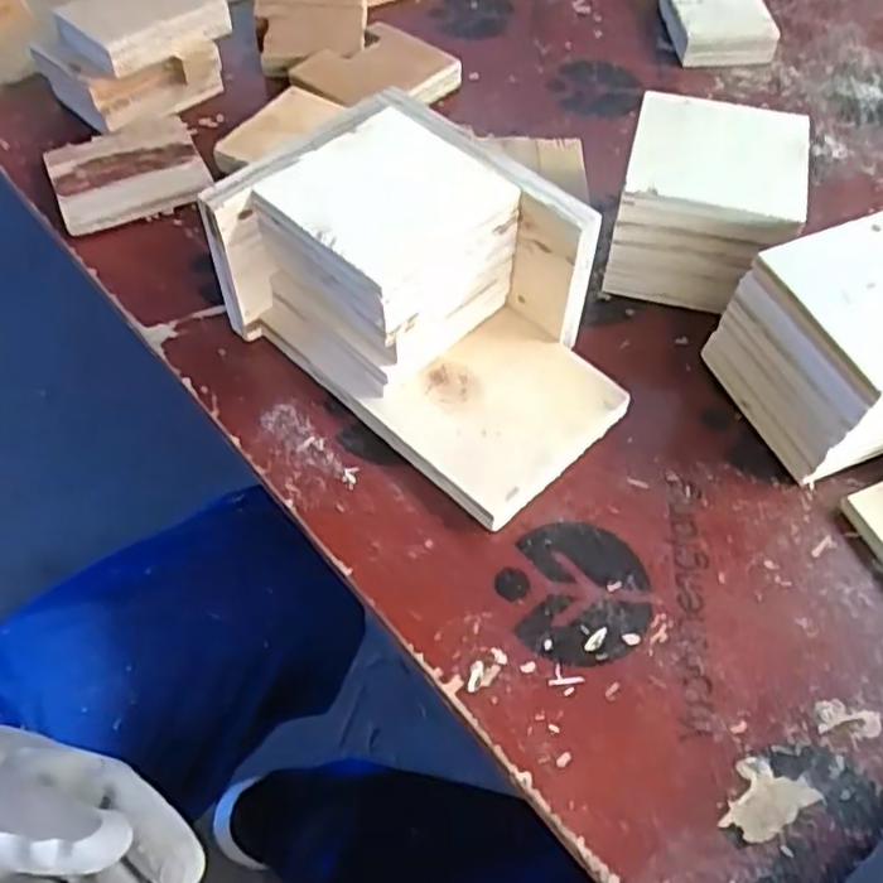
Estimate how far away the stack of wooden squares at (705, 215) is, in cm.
47.4
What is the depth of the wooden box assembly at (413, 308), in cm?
41.8
